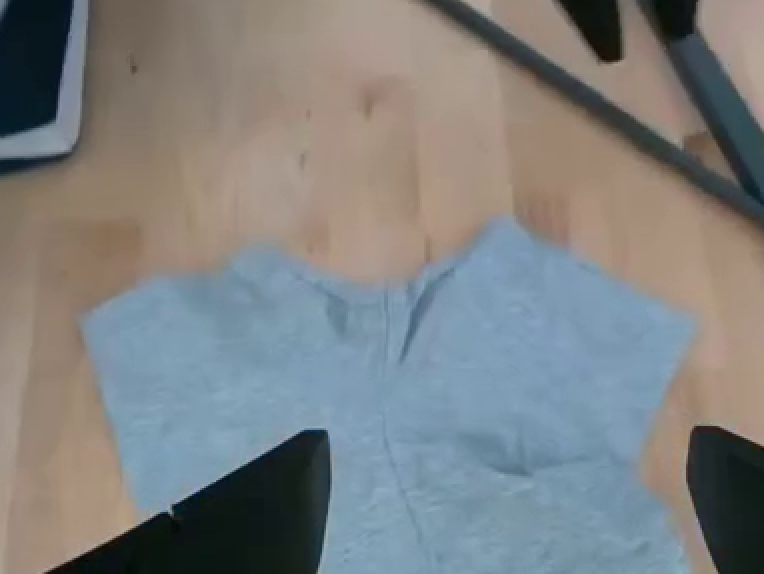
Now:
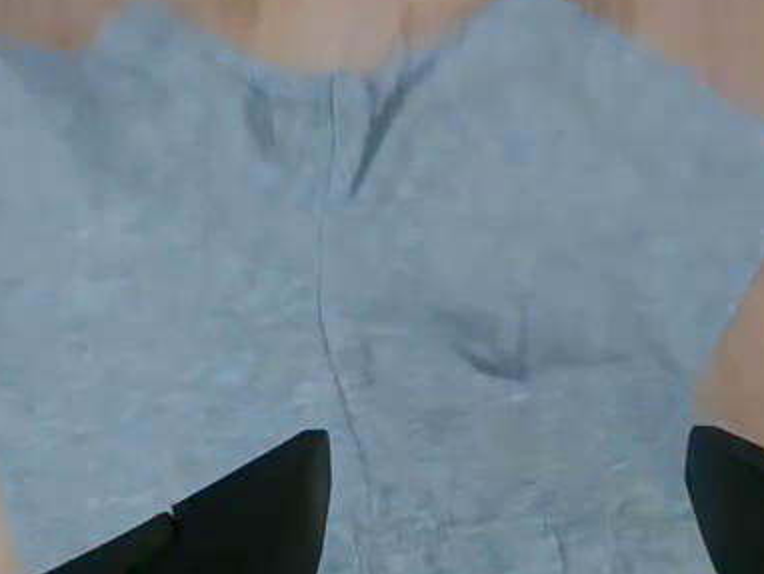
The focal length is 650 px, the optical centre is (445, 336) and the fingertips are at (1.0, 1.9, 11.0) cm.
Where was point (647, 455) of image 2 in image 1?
[607, 516]
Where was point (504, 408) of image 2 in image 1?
[514, 494]
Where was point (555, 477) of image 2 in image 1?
[551, 537]
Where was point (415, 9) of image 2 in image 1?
[432, 240]
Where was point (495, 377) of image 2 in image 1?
[506, 474]
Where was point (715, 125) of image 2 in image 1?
[628, 303]
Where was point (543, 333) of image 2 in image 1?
[533, 444]
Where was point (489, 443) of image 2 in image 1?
[506, 518]
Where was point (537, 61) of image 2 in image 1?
[513, 268]
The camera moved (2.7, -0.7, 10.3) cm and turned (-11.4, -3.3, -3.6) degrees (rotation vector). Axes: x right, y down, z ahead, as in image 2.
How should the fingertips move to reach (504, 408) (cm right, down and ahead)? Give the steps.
Match in image 1: (514, 494)
Lens distortion: small
With the camera's turn undone = (514, 494) rotated by (11.4, 3.3, 3.6) degrees = (544, 367)
Parallax in y = 367 - 408 = -41 px
Pixels from centre = 367 - 336 = 31 px
Depth = (focal length * move down - pixels from centre * move ahead) / parallax = (650 * (-0.7) - 31 * 10.3) / (-41) = (-455 - 319.3) / (-41) = -774.3 / (-41) = 18.9 cm
Right of the camera = (x - centre x) * depth / focal length = (504 - 445) * 18.9 / 650 = 1.7 cm
Down from the camera = (y - centre y) * depth / focal length = (408 - 336) * 18.9 / 650 = 2.1 cm
From the fingertips = (right, down, depth) - fingertips = (1.7, 2.1, 18.9) - (1.0, 1.9, 11.0) = (0.7, 0.2, 7.9) cm
Is that point where the fingertips would close? no
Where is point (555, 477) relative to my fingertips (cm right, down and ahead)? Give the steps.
Match in image 1: (551, 537)
Lens distortion: small
With the camera's turn undone = (551, 537) rotated by (11.4, 3.3, 3.6) degrees = (576, 410)
Parallax in y = 410 - 477 = -67 px
Pixels from centre = 410 - 336 = 74 px
Depth = (focal length * move down - pixels from centre * move ahead) / parallax = (650 * (-0.7) - 74 * 10.3) / (-67) = (-455 - 762.2) / (-67) = -1217.2 / (-67) = 18.2 cm
Right of the camera = (x - centre x) * depth / focal length = (555 - 445) * 18.2 / 650 = 3.1 cm
Down from the camera = (y - centre y) * depth / focal length = (477 - 336) * 18.2 / 650 = 3.9 cm
From the fingertips = (right, down, depth) - fingertips = (3.1, 3.9, 18.2) - (1.0, 1.9, 11.0) = (2.1, 2.0, 7.2) cm
Is that point where the fingertips would close? no
